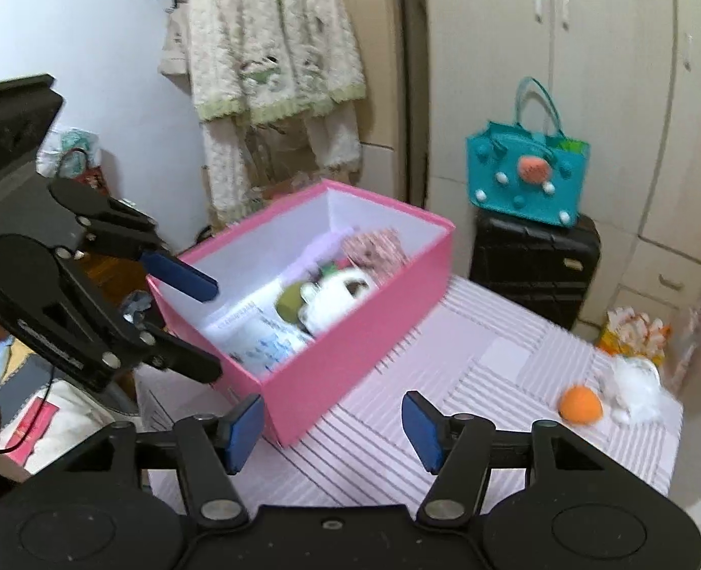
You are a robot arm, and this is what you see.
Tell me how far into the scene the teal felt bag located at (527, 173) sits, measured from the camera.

0.796 metres from the camera.

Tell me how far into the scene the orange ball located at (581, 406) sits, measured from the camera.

0.310 metres from the camera.

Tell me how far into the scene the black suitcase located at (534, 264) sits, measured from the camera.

0.906 metres from the camera.

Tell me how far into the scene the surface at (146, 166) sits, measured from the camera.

1.357 metres from the camera.

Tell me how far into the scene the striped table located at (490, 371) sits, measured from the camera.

0.391 metres from the camera.

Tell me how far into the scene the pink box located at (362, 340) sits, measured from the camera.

0.351 metres from the camera.

